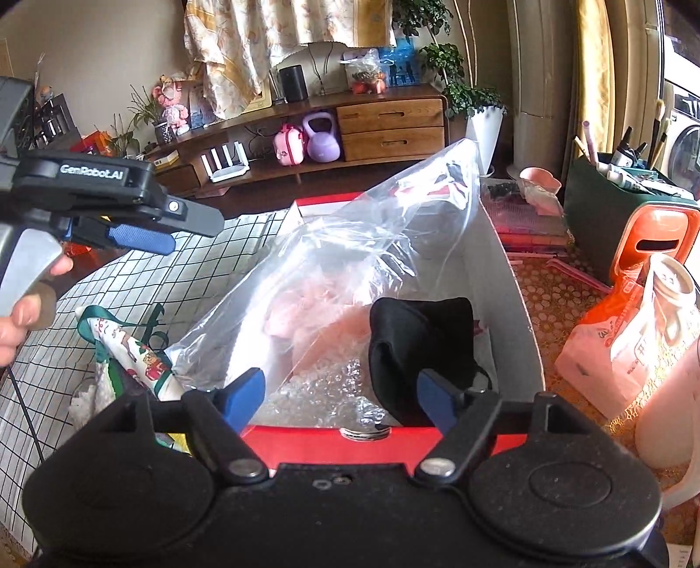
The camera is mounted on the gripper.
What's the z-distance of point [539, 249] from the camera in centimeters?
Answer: 38.6
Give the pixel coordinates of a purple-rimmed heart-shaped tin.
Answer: Not in the image
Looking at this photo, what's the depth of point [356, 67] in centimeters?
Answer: 123.9
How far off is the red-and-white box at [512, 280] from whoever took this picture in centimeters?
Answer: 22.2
